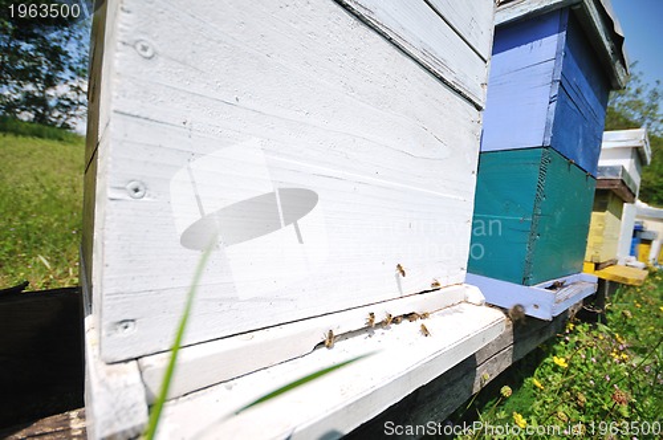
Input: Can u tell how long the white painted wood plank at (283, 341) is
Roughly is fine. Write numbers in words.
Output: Thirty-six centimetres.
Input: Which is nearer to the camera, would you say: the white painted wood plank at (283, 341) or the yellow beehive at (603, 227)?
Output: The white painted wood plank.
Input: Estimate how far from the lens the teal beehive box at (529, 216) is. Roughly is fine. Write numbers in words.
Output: Seventy-four centimetres.
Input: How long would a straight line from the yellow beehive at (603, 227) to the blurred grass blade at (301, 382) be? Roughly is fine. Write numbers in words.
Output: One hundred fifty-six centimetres.
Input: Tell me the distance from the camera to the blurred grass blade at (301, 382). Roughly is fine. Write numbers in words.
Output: Twenty-four centimetres.
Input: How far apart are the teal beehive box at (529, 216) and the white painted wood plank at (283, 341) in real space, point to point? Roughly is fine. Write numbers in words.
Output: Sixty centimetres.
